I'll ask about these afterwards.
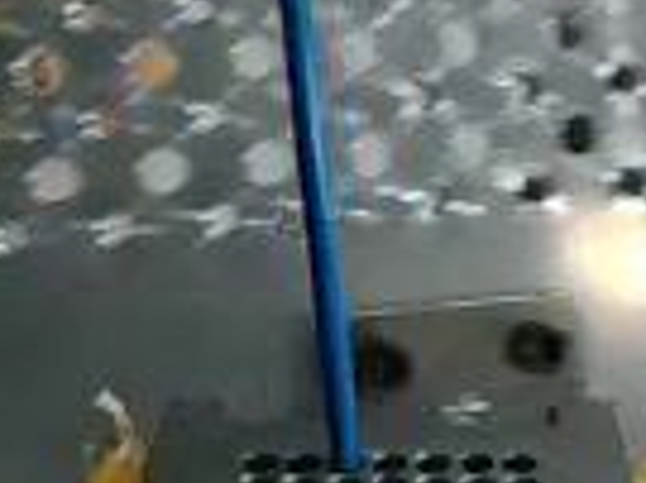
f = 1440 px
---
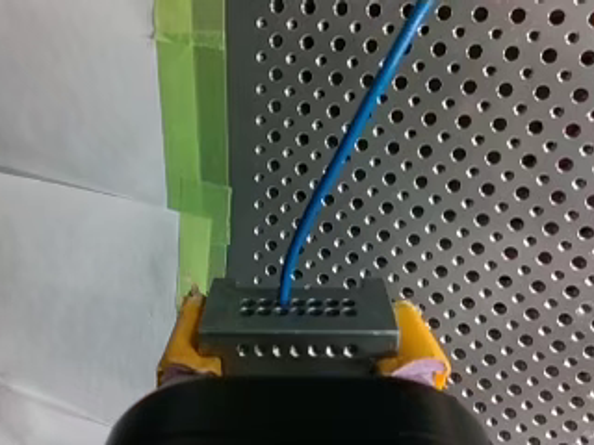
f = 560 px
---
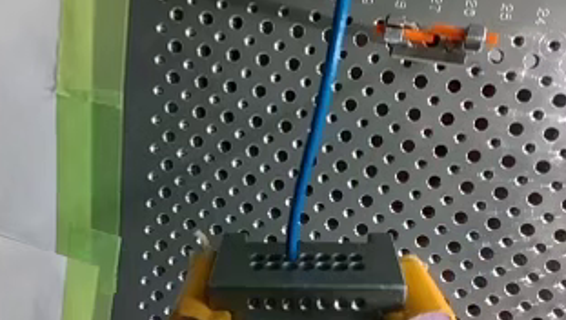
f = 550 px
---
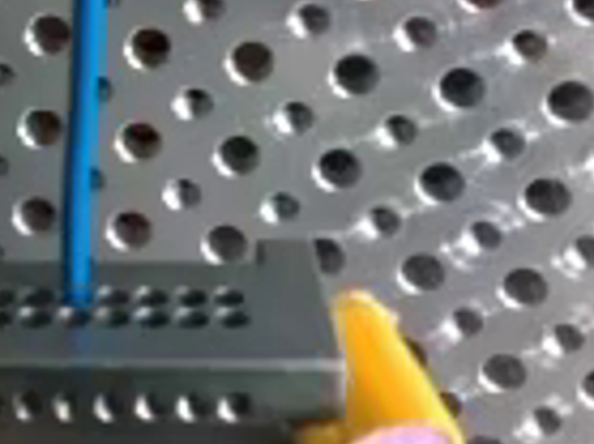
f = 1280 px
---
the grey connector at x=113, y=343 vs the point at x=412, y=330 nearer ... grey connector at x=113, y=343
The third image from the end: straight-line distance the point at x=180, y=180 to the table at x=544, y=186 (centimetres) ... 24.5
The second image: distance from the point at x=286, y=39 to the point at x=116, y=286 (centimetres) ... 25.0
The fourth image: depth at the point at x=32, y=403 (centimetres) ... 11.5
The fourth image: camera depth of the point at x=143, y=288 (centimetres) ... 12.3
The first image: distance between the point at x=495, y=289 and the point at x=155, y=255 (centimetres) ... 6.5
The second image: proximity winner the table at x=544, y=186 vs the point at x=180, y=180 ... table at x=544, y=186
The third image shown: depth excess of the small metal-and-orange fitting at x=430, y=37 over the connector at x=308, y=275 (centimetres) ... 6.4
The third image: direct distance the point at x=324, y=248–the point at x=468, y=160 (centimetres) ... 23.8
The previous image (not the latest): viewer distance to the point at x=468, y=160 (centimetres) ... 33.7
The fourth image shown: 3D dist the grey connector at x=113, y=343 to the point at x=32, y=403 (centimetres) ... 0.9
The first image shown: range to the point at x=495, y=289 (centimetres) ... 27.6
